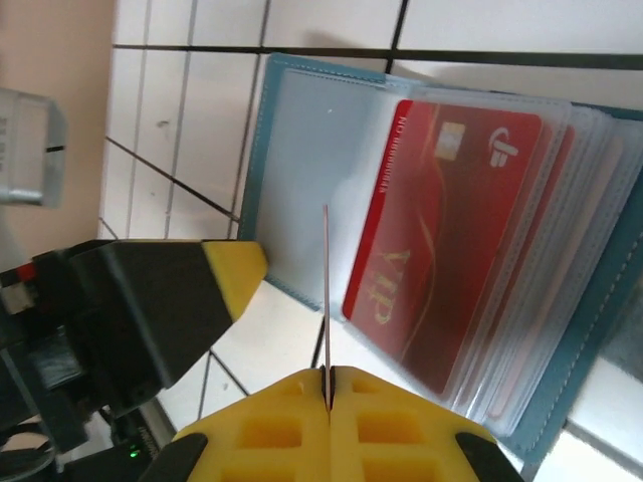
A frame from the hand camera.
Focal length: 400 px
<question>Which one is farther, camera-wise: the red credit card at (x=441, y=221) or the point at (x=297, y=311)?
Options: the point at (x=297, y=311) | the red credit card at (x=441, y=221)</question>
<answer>the point at (x=297, y=311)</answer>
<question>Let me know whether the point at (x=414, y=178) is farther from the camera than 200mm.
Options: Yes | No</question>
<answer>No</answer>
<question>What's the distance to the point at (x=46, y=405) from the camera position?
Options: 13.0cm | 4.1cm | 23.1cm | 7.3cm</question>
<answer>13.0cm</answer>
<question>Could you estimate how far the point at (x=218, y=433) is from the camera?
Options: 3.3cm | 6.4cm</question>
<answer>6.4cm</answer>
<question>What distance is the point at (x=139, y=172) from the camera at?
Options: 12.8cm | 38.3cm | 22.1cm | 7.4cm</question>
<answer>38.3cm</answer>
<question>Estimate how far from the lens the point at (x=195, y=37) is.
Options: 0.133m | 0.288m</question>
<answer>0.288m</answer>
